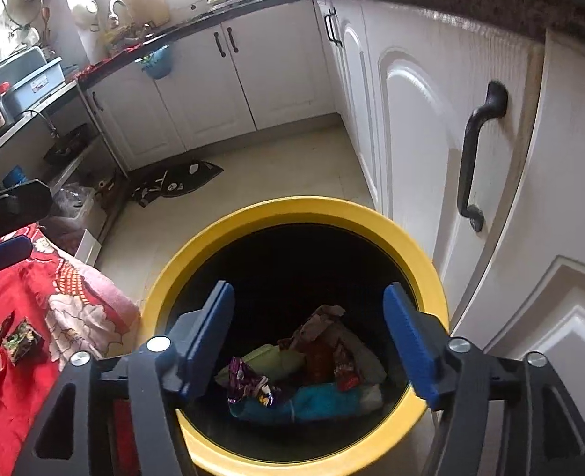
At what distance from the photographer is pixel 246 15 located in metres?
0.939

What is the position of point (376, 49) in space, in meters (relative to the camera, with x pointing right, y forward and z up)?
(0.128, 0.363, 0.292)

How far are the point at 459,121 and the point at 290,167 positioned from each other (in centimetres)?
109.5

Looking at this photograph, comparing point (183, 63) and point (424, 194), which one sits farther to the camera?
point (183, 63)

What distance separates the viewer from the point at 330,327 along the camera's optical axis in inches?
16.11

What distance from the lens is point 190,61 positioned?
1.077 m

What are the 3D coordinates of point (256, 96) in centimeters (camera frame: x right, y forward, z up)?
(-17.8, 124.2, 66.6)

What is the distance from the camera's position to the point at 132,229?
1.267 meters

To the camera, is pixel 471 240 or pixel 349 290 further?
pixel 349 290

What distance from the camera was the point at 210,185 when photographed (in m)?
1.330

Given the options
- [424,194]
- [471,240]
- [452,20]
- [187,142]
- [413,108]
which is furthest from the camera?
[187,142]

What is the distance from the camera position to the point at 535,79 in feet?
0.288

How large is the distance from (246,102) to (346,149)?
53.3 cm

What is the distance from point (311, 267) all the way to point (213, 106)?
1.213m

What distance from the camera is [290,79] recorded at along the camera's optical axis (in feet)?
3.871

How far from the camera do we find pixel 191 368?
0.072 metres

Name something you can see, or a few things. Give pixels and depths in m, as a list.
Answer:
- purple packet (248, 381): 0.276 m
- red wrapper (344, 367): 0.337 m

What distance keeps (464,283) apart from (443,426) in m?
0.248
